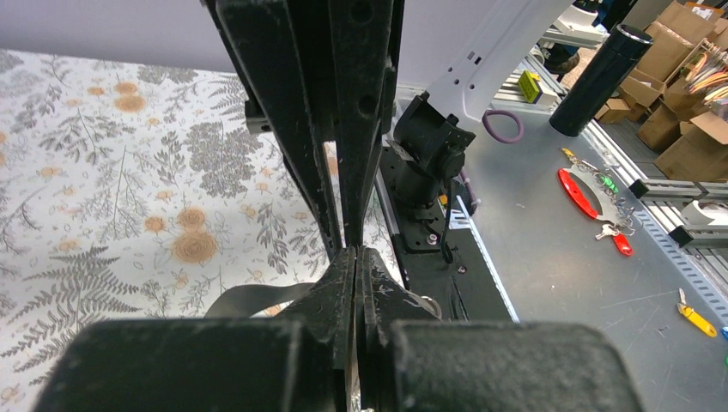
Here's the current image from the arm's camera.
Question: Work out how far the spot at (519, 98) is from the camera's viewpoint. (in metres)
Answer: Depth: 0.844 m.

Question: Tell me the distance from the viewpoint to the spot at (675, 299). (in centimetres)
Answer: The depth is 53.0 cm.

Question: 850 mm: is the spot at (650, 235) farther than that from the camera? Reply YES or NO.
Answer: NO.

